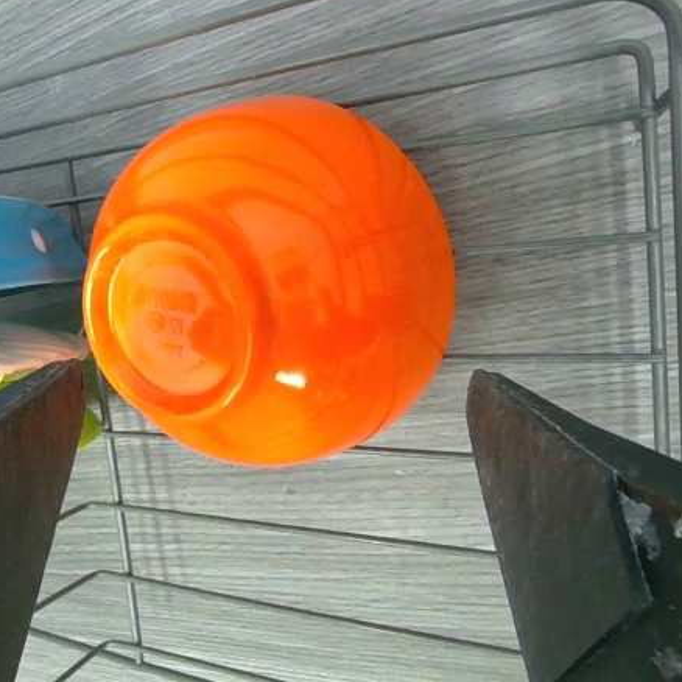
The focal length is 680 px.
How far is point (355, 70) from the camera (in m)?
0.214
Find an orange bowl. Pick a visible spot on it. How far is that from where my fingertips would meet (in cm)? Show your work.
Where the fingertips would meet: at (270, 386), depth ~ 14.9 cm
Orange bowl: at (268, 284), depth ~ 15.5 cm
Ahead = object depth - fingertip depth = 15.5 - 14.9 = 0.6 cm
Right of the fingertips ~ -0.1 cm
Down from the fingertips ~ -2.3 cm
Total distance = sqrt(ahead**2 + right**2 + down**2) = sqrt(0.6**2 + (-0.1)**2 + (-2.3)**2) = 2.4 cm
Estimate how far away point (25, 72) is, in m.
0.279
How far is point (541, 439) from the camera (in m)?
0.107
